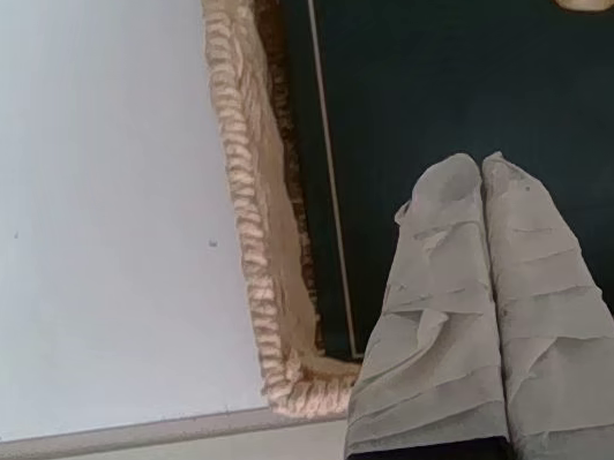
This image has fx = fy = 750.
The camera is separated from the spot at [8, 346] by 29 centimeters.
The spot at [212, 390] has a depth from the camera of 29 centimeters.
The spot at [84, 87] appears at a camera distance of 30 centimeters.
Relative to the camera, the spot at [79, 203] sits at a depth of 30 centimeters.
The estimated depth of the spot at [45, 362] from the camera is 30 centimeters.
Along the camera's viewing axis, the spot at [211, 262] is 30 centimeters out.
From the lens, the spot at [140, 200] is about 30 centimeters away.
